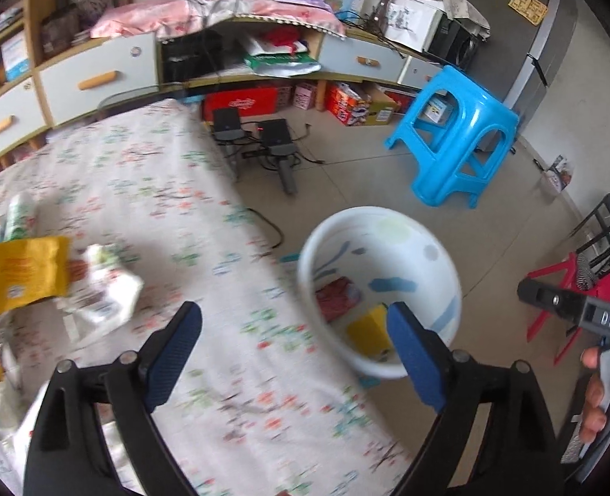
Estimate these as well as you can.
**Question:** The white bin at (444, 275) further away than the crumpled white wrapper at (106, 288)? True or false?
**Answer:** true

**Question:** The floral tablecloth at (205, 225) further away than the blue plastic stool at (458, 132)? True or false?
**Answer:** false

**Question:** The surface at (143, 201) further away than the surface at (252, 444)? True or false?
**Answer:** true

